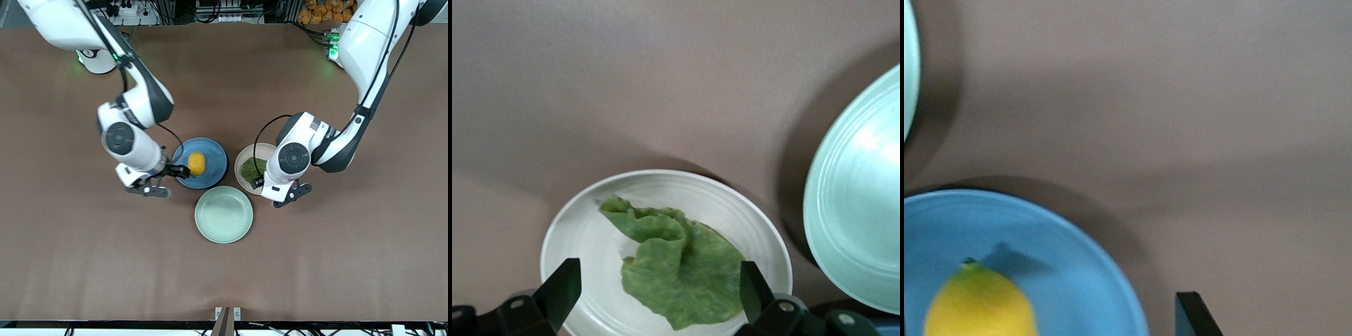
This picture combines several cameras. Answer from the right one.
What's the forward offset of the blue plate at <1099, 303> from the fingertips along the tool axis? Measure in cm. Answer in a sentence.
The fingertips would come level with the blue plate at <1099, 303> after a forward move of 8.8 cm.

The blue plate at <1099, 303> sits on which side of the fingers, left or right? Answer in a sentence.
The lateral correction needed for the blue plate at <1099, 303> is to the right.

